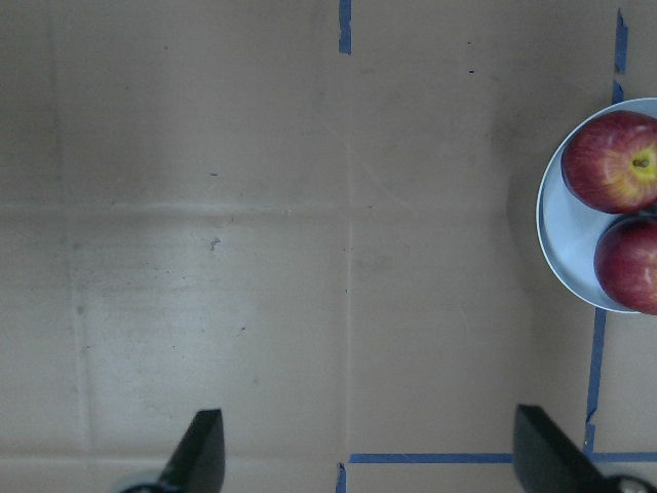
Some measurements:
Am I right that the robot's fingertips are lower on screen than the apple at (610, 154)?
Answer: Yes.
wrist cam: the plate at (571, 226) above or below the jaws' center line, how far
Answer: Looks like 2.0 inches up.
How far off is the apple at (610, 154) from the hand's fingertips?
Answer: It measures 11.6 inches.
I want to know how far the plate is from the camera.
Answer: Its depth is about 16.3 inches.
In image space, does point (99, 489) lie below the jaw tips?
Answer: Yes.
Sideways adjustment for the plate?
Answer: 7.7 inches to the right, approximately.
